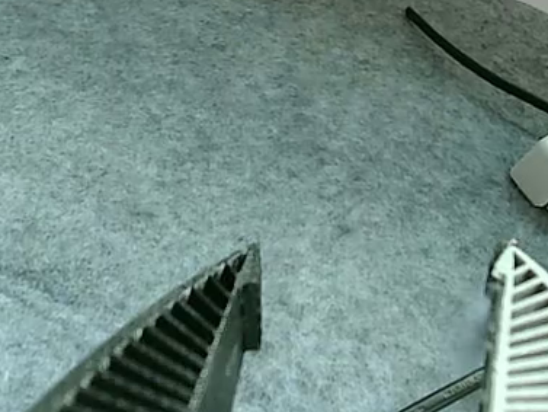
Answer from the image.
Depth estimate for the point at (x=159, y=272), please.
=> Maybe 0.224 m.
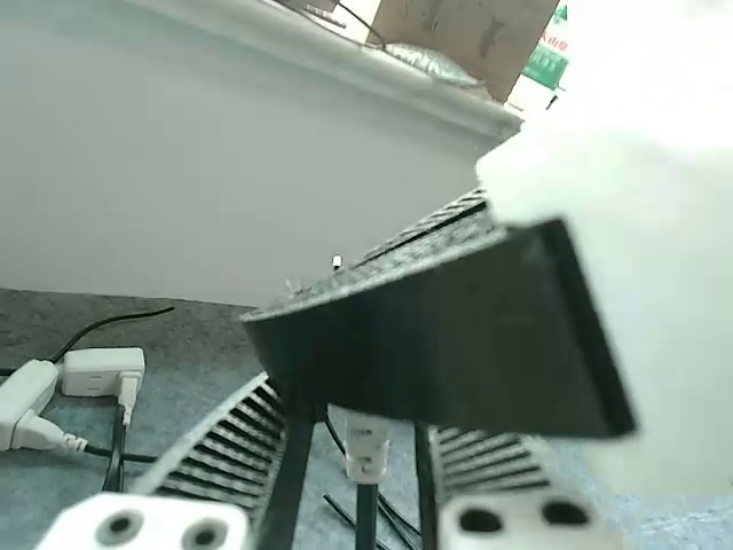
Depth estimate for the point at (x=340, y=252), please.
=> Maybe 0.551 m.
